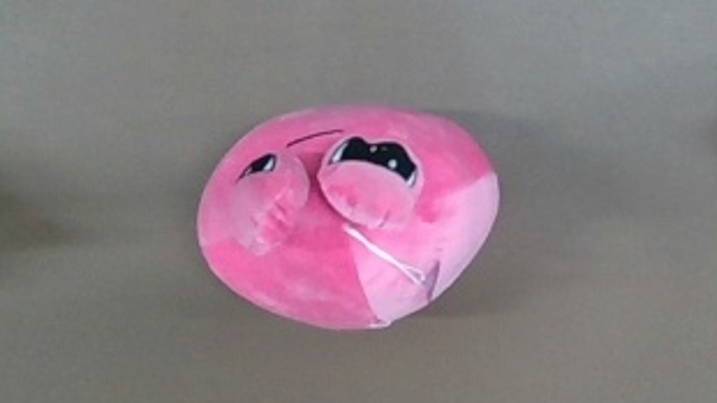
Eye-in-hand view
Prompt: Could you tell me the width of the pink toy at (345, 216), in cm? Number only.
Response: 18.2

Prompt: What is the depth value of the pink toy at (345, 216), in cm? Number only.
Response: 47.8

